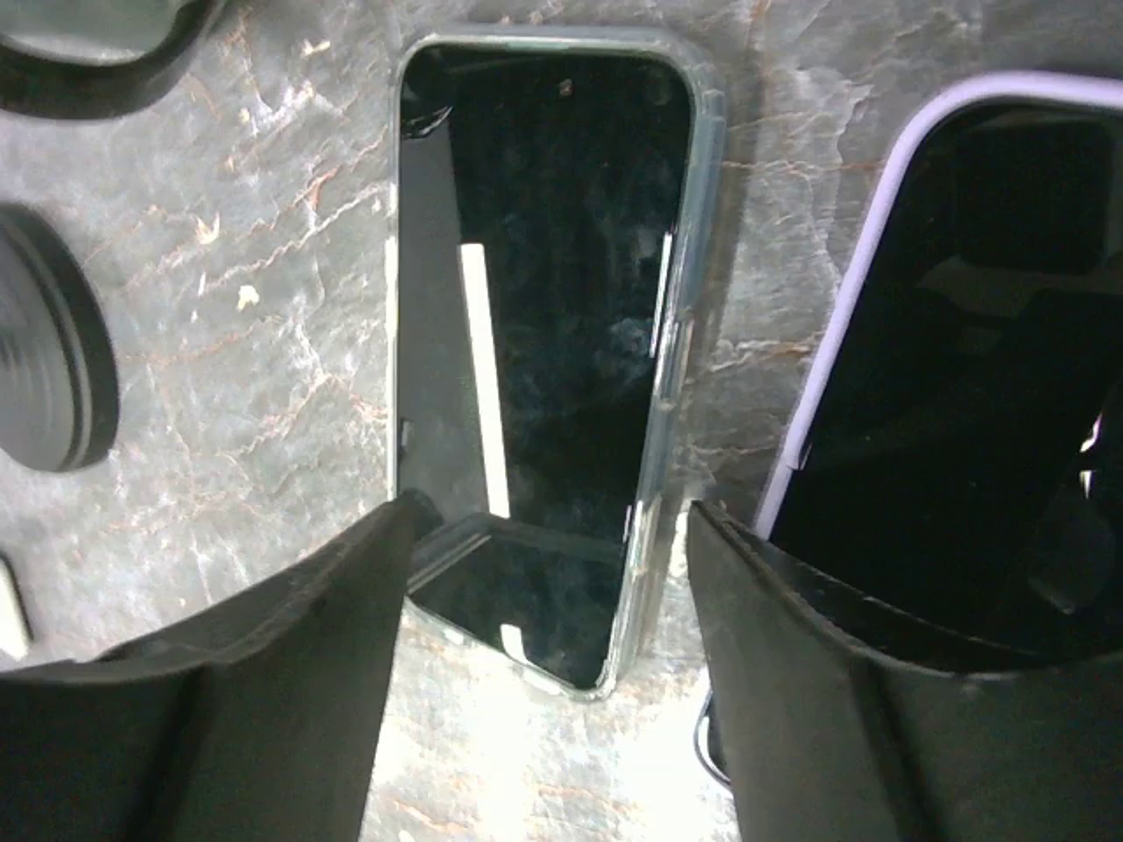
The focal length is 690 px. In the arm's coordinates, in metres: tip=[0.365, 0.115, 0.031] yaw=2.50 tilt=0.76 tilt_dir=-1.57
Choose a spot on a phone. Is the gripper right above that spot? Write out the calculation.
Phone: pixel (558, 149)
Spot straight below the gripper: (577, 498)
Gap right in the image ≈ -0.003 m
Gap up in the image ≈ 0.076 m
Image right, in the arm's axes = (cos(yaw), sin(yaw)) = (cos(2.50), sin(2.50)) = (-0.801, 0.598)
Image up, in the arm's axes = (-sin(yaw), cos(yaw)) = (-0.598, -0.801)
Move = gap right × image right + gap up × image up = -0.003 × (-0.801, 0.598) + 0.076 × (-0.598, -0.801) = (-0.043, -0.063) m
Goal = tip + move = (0.365, 0.115) + (-0.043, -0.063) = (0.322, 0.052) m
Distance to move = √((-0.043)² + (-0.063)²) = 0.076 m
Lined up (within 0.02 m)? 0.076 ≥ 0.02, so no
